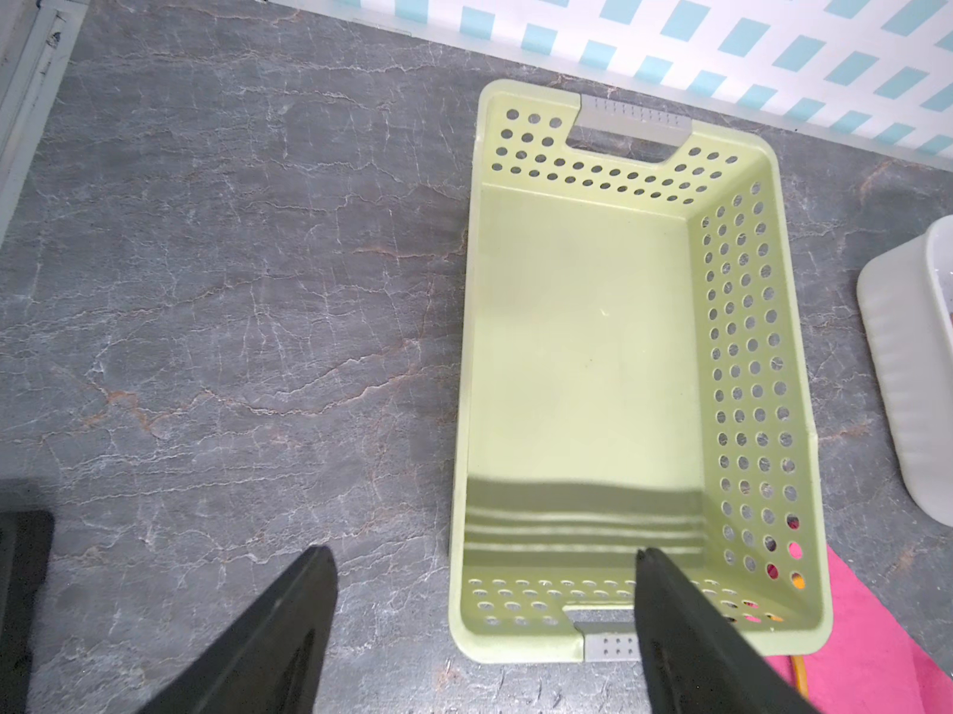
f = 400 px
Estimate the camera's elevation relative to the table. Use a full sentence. The lens's height over the table is 284 mm.
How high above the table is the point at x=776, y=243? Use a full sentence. Relative to the table, the height of the point at x=776, y=243 is 80 mm.
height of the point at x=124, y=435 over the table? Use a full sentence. Relative to the table, the height of the point at x=124, y=435 is 0 mm.
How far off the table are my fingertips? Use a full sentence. To bring its tips level with the table, the hand must descend 183 mm.
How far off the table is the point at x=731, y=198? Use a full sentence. Measured up from the table, the point at x=731, y=198 is at 52 mm.
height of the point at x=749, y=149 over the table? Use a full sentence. Measured up from the table, the point at x=749, y=149 is at 82 mm.
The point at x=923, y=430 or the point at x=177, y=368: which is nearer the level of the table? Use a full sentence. Of the point at x=923, y=430 and the point at x=177, y=368, the point at x=177, y=368 is lower.
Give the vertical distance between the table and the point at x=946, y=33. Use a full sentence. Relative to the table, the height of the point at x=946, y=33 is 82 mm.
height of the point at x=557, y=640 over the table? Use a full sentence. Relative to the table, the height of the point at x=557, y=640 is 85 mm.
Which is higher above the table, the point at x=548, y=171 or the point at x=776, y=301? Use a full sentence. Of the point at x=548, y=171 and the point at x=776, y=301, the point at x=776, y=301 is higher.
